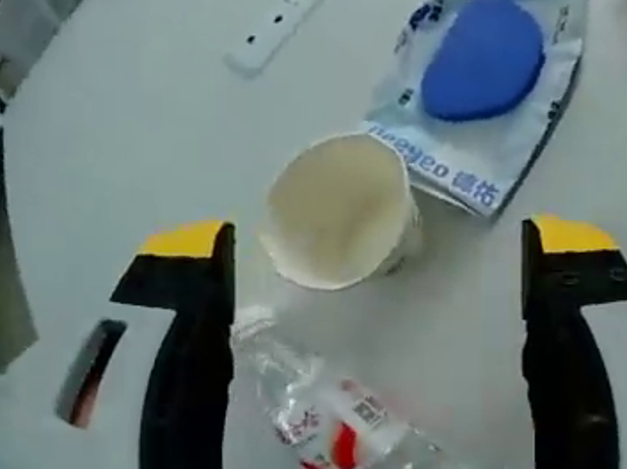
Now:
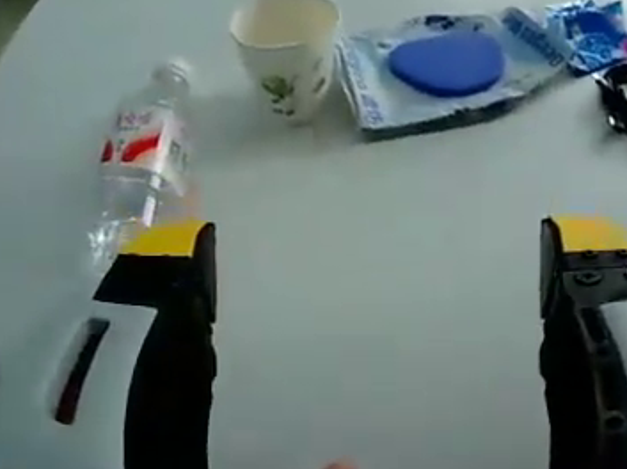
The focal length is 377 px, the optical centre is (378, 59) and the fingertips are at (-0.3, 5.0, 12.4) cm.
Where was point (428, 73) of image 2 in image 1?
[483, 92]
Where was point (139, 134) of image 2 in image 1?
[325, 438]
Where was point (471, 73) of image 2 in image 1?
[520, 55]
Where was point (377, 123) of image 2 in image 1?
[495, 198]
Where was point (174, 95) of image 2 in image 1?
[272, 344]
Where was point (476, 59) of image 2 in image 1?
[507, 31]
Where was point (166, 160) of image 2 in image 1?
[377, 432]
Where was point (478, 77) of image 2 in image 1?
[530, 53]
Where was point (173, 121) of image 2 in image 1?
[336, 395]
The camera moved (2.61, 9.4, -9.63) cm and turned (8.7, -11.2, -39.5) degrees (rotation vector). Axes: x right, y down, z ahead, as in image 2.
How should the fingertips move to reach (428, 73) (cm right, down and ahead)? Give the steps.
In image 1: (483, 92)
Lens distortion: small
Corrected for the turn = (483, 92) rotated by (-8.7, 11.2, 39.5) degrees = (496, 244)
Disparity in y = 244 - 73 = 171 px
Pixels from centre = 244 - 59 = 185 px
Depth = (focal length * move down - pixels from centre * move ahead) / disparity = (377 * 9.4 - 185 * (-9.63)) / 171 = (3543.8 - (-1781.55)) / 171 = 5325.35 / 171 = 31.1 cm
Right of the camera = (x - centre x) * depth / focal length = (428 - 378) * 31.1 / 377 = 4.1 cm
Down from the camera = (y - centre y) * depth / focal length = (73 - 59) * 31.1 / 377 = 1.2 cm
Offset = (right, down, depth) - fingertips = (4.1, 1.2, 31.1) - (-0.3, 5.0, 12.4) = (4.4, -3.8, 18.7) cm
Would the fingertips close on that exact spot? no
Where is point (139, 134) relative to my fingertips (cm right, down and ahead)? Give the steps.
In image 1: (325, 438)
Lens distortion: too large to triangulate
Depth ~ 18.9 cm
Right of the camera ~ -14.3 cm
Down from the camera ~ 4.5 cm
Offset = (right, down, depth) - fingertips = (-14.3, 4.5, 18.9) - (-0.3, 5.0, 12.4) = (-14.0, -0.5, 6.5) cm
Would the fingertips close on that exact spot? no
